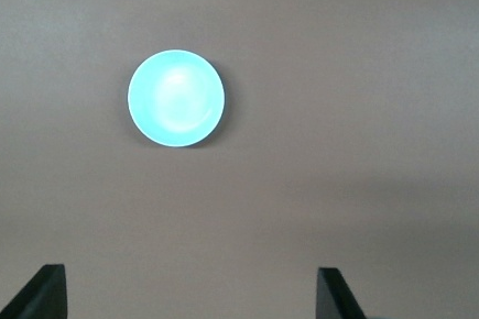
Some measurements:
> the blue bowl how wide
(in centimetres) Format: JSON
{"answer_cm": 12.2}
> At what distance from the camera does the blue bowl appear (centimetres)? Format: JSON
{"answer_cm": 57.3}
